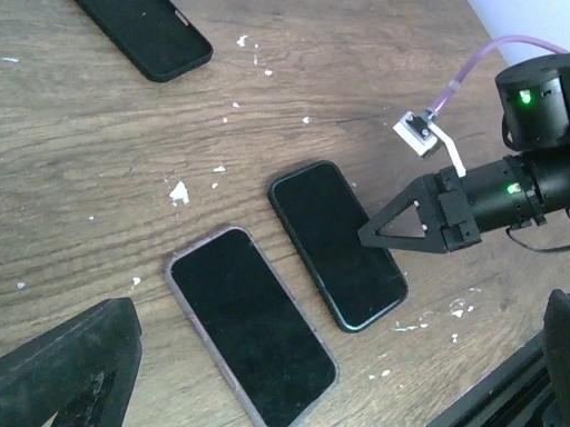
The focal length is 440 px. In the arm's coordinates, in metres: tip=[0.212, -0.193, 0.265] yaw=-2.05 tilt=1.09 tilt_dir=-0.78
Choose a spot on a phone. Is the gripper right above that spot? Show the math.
Phone: pixel (268, 351)
Where the gripper would land: (150, 405)
Offset right in the image ≈ 0.075 m
Offset up in the image ≈ 0.038 m
Image right, in the arm's axes = (cos(yaw), sin(yaw)) = (cos(-2.05), sin(-2.05)) = (-0.461, -0.887)
Image up, in the arm's axes = (-sin(yaw), cos(yaw)) = (0.887, -0.461)
Move = offset right * image right + offset up * image up = 0.075 * (-0.461, -0.887) + 0.038 * (0.887, -0.461) = (-0.001, -0.084) m
New position = tip + move = (0.212, -0.193) + (-0.001, -0.084) = (0.211, -0.277) m
Distance to move = sqrt((-0.001)^2 + (-0.084)^2) = 0.084 m
Lined up (within 0.02 m)? 0.084 >= 0.02, so no
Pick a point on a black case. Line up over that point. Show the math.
Black case: pixel (137, 16)
Where the gripper would land: (150, 405)
Offset right in the image ≈ -0.084 m
Offset up in the image ≈ 0.325 m
Image right, in the arm's axes = (cos(yaw), sin(yaw)) = (cos(-2.05), sin(-2.05)) = (-0.461, -0.887)
Image up, in the arm's axes = (-sin(yaw), cos(yaw)) = (0.887, -0.461)
Move = offset right * image right + offset up * image up = -0.084 * (-0.461, -0.887) + 0.325 * (0.887, -0.461) = (0.327, -0.075) m
New position = tip + move = (0.212, -0.193) + (0.327, -0.075) = (0.539, -0.268) m
Distance to move = sqrt(0.327^2 + (-0.075)^2) = 0.335 m
Lined up to begin with (within 0.02 m)? 0.335 >= 0.02, so no
